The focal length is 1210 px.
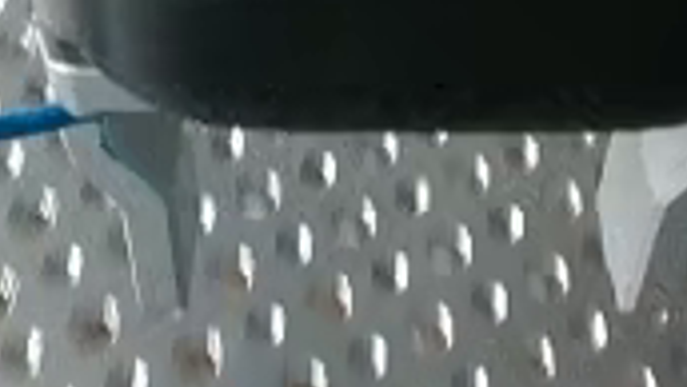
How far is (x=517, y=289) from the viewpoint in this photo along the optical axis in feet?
0.785

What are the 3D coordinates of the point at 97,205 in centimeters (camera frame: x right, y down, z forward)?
(-4.8, 0.2, 23.7)

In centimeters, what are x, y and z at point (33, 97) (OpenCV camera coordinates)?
(-6.4, -2.0, 25.0)

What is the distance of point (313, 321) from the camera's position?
229mm

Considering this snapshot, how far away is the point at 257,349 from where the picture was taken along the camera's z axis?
22.4 cm

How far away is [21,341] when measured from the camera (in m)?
0.218

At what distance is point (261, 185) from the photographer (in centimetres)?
24.6

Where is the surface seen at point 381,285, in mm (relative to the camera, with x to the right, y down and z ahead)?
(7, 18, 236)

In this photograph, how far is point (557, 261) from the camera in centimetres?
24.4

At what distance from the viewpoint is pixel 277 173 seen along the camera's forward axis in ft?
0.811

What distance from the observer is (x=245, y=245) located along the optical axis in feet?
0.775

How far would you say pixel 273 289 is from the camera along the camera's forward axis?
23.1 centimetres

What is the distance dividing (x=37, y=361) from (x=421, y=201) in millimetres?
83
